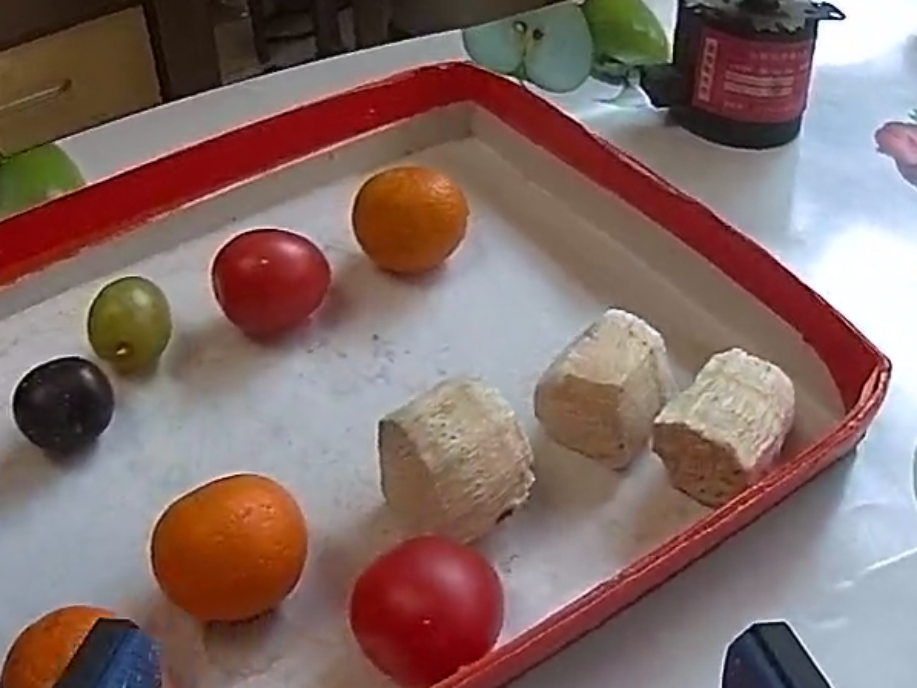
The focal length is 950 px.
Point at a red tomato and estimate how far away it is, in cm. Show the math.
Location: (432, 599)
Opposite edges: (360, 644), (495, 571)
Size in pixels = sqrt((495 - 360)^2 + (644 - 571)^2) = 153 px
True size ≈ 3.2 cm
Distance from the camera = focal length * true size / size in pixels = 950 * 3.2 / 153 = 19.9 cm
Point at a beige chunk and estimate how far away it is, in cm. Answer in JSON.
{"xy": [722, 432], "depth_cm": 21.3}
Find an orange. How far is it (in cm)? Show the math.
Location: (228, 550)
Opposite edges: (204, 484), (256, 615)
Size in pixels = sqrt((256 - 204)^2 + (615 - 484)^2) = 141 px
True size ≈ 3.1 cm
Distance from the camera = focal length * true size / size in pixels = 950 * 3.1 / 141 = 20.9 cm
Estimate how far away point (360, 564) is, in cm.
22.2
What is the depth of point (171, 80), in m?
1.666
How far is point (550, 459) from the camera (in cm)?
24.2
